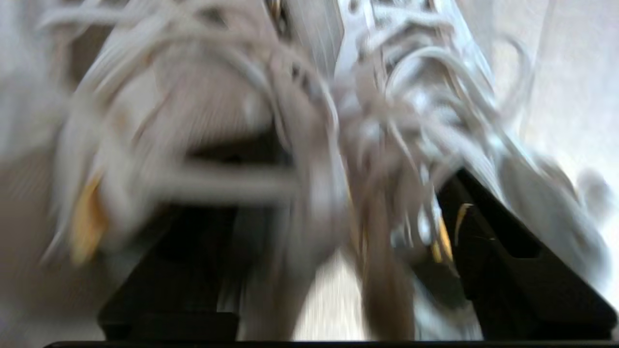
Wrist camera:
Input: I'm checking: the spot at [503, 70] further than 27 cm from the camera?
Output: no
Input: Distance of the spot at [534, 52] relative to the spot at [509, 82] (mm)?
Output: It's about 23 mm.
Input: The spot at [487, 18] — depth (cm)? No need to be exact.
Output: That's 19 cm.
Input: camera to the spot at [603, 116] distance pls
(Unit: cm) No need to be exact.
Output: Close to 22 cm.
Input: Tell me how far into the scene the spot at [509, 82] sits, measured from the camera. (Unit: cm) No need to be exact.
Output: Roughly 20 cm.
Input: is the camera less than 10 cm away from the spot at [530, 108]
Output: no
